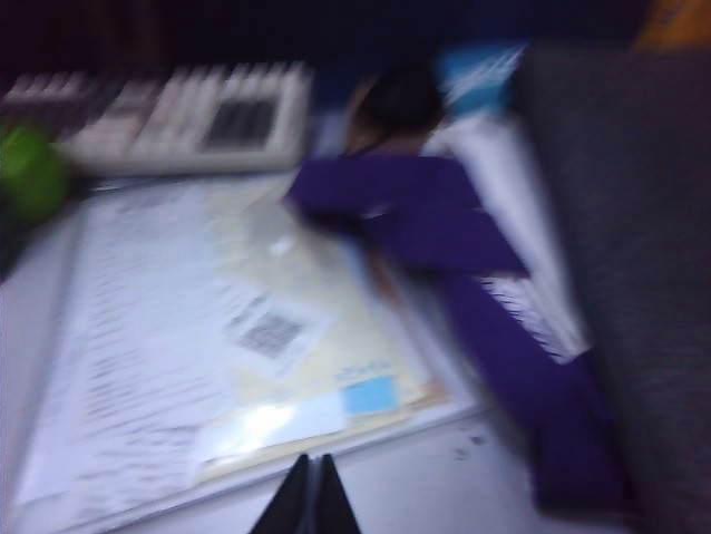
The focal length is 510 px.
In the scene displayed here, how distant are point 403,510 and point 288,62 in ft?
1.579

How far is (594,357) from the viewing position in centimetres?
22.0

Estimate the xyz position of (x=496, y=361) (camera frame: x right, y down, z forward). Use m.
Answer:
(0.066, 0.044, 0.237)

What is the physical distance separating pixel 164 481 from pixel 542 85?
32.2cm

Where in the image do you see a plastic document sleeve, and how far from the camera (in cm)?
[212, 357], 28.6 cm

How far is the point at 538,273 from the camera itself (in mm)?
254

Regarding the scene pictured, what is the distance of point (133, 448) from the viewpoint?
0.808ft

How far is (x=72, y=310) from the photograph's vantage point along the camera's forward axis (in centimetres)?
32.4

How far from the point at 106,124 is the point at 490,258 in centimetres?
37.5

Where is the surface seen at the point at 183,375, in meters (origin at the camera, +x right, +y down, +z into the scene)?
(-0.093, 0.059, 0.277)

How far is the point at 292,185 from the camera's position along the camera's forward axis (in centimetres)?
35.3

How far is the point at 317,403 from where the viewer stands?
0.854ft

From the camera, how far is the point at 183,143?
1.448ft

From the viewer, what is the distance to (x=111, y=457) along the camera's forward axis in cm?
24.3

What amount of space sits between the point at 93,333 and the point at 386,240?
0.183 m

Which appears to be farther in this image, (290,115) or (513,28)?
(513,28)

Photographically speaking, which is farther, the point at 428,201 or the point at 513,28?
the point at 513,28

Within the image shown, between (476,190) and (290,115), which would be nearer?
(476,190)
